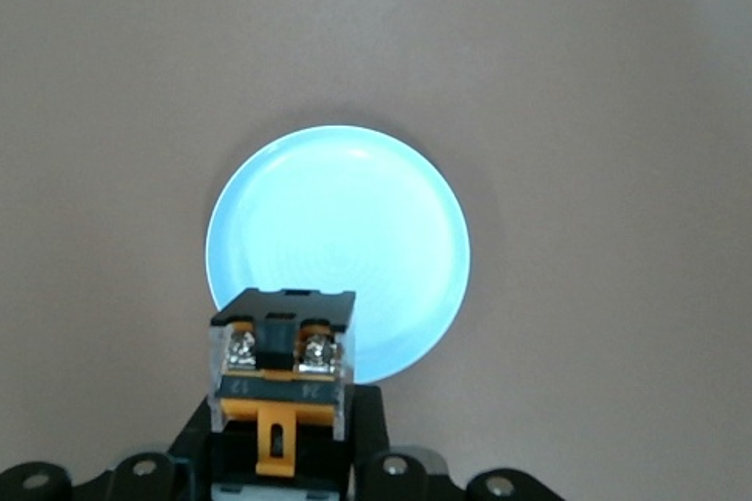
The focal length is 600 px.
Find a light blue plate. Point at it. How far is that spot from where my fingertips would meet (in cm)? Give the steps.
Where the fingertips would meet: pixel (291, 440), depth ≈ 16.4 cm
Light blue plate: pixel (335, 207), depth ≈ 43.3 cm
Forward = object depth - fingertip depth = 43.3 - 16.4 = 26.9 cm
Right of the fingertips ≈ 1.5 cm
Down from the fingertips ≈ -6.6 cm
Distance = sqrt(forward^2 + right^2 + down^2) = sqrt(26.9^2 + 1.5^2 + (-6.6)^2) = 27.7 cm
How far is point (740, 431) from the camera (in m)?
0.452
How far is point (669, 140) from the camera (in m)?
0.429
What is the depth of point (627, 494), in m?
0.459
